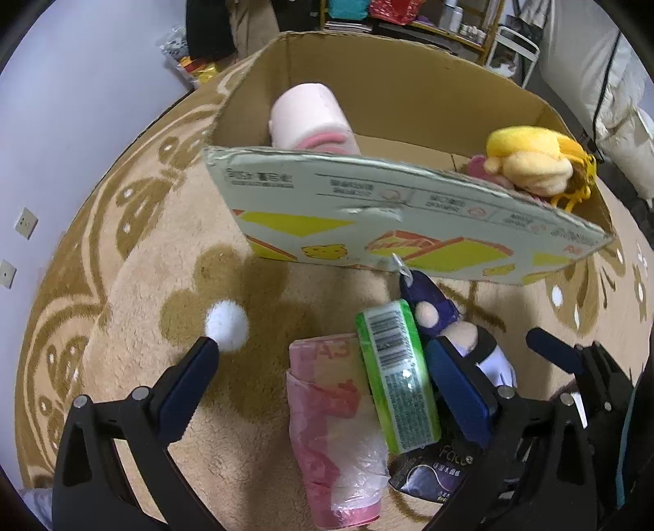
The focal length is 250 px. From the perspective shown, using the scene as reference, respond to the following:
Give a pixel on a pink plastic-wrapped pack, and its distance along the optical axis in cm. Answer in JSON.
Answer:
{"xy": [327, 429], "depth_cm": 12.1}

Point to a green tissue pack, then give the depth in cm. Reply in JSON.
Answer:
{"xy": [396, 375], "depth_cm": 10.5}

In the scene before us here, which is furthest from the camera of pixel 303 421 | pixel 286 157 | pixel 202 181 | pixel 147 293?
pixel 202 181

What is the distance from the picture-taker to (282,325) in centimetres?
16.3

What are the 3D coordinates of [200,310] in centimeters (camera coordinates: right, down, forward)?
(-8.7, 3.1, 16.3)

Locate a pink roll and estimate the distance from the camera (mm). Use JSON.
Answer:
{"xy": [311, 118], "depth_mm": 125}

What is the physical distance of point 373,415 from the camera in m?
0.126

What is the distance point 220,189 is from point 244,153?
30mm

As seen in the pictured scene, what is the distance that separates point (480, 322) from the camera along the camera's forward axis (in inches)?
6.60

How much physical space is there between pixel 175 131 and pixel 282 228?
0.266 m

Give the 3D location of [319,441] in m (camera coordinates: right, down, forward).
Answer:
(-0.002, 0.099, 0.119)

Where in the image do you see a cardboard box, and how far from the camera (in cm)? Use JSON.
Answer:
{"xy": [408, 204], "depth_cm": 9.5}

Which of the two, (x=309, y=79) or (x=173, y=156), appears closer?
(x=309, y=79)

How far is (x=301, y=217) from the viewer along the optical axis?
0.383 ft

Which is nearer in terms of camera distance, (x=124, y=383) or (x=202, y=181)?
(x=124, y=383)

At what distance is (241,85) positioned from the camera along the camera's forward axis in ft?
0.313

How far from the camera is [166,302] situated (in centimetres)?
16.2

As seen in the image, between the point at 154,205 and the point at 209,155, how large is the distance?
184 millimetres

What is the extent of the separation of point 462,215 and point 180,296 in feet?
0.608

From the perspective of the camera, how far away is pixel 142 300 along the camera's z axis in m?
0.161

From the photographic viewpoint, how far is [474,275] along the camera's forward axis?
165mm
